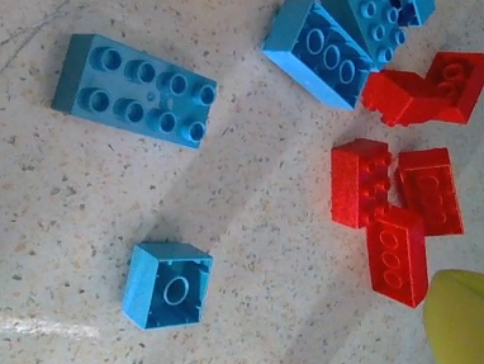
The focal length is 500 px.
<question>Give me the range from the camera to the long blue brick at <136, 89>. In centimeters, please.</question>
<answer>19.6cm</answer>
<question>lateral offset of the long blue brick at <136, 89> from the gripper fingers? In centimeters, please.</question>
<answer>1.8cm left</answer>
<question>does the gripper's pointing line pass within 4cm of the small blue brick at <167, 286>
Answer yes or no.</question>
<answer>no</answer>
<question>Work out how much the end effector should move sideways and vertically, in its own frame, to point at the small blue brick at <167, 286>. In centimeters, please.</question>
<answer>0.5cm left, then 9.2cm down</answer>
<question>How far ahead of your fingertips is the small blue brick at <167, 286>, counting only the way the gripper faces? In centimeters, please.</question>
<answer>8.9cm</answer>
